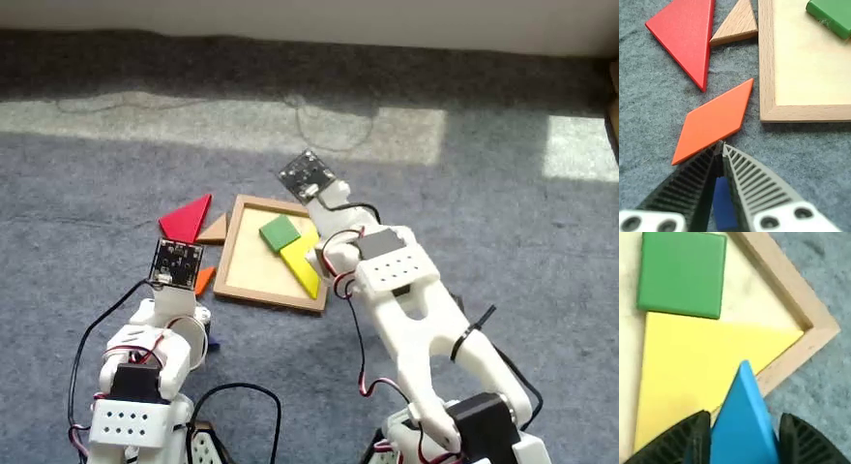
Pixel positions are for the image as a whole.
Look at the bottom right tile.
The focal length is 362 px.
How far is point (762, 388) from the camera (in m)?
0.159
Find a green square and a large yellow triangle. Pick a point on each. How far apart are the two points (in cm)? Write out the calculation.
Green square: pixel (682, 271), depth ≈ 15.2 cm
Large yellow triangle: pixel (685, 371), depth ≈ 15.3 cm
Offset across the image ≈ 4.2 cm
Depth offset = 15.3 − 15.2 = 0.1 cm
Straight-line distance = √(offset across the image² + depth offset²) = √(4.2² + 0.1²) = 4.2 cm
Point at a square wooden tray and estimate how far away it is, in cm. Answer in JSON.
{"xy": [813, 325], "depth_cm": 16.3}
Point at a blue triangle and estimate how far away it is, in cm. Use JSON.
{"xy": [742, 442], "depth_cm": 11.8}
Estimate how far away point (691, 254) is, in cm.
15.2
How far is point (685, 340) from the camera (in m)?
0.152
